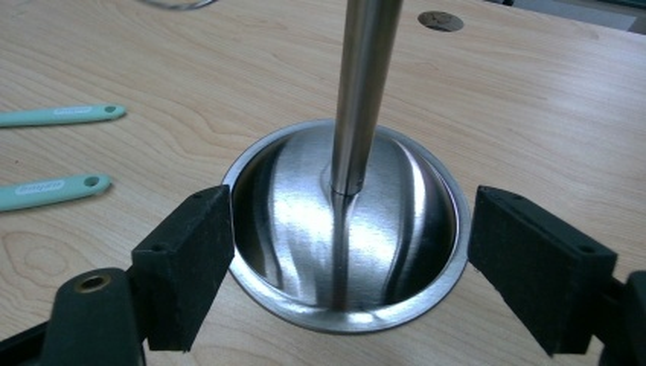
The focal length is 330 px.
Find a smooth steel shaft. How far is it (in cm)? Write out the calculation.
Pixel: (355, 102)
Opposite edges: (340, 91), (380, 99)
Apparent size = sqrt((380 - 340)^2 + (99 - 91)^2) = 41 px
Real size: about 1.6 cm
Distance = focal length * real size / apparent size = 330 * 1.6 / 41 = 12.9 cm
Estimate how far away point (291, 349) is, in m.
0.144
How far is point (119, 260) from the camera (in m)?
0.168
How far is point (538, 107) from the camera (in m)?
0.263
